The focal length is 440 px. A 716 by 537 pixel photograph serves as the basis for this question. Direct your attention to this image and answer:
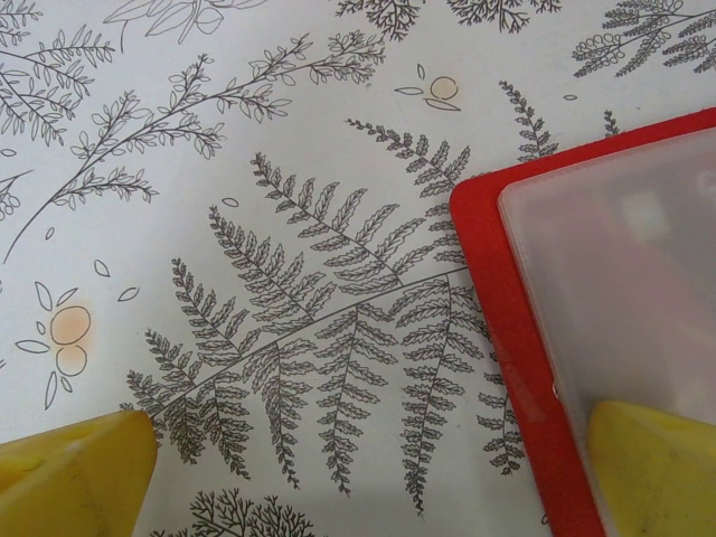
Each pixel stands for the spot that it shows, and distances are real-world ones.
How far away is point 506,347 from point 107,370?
106 millimetres

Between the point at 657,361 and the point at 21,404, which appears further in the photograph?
the point at 21,404

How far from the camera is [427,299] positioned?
111mm

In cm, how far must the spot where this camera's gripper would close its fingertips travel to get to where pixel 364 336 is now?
2.5

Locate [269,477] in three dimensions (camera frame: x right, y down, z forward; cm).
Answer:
(-2.3, 5.2, 10.8)

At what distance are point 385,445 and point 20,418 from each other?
103 millimetres

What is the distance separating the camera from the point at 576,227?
0.104 metres

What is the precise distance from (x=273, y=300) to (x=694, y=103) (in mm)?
120

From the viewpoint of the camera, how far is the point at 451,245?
113mm

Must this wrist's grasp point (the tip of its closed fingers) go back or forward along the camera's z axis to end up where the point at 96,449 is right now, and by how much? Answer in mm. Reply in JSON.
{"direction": "back", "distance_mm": 18}

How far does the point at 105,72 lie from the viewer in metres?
0.140

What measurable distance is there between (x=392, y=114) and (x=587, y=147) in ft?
0.169

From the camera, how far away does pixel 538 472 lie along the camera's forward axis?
0.097 meters

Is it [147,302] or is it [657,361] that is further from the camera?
[147,302]

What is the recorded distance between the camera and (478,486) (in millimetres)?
101

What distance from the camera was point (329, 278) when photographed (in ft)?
0.380

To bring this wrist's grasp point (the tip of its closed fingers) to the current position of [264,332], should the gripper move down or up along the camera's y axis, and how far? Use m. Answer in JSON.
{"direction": "up", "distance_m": 0.017}

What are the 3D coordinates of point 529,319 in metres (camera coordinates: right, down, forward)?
(0.040, 0.012, 0.103)

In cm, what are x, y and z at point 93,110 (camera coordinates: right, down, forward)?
(-8.6, -5.1, 13.8)

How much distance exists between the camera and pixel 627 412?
83 millimetres

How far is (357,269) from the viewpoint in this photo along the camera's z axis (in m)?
0.115

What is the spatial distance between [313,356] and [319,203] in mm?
41

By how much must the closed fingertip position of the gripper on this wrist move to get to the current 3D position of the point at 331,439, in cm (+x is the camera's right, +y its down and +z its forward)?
(-0.9, 0.8, 1.4)

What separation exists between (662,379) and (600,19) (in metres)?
0.096
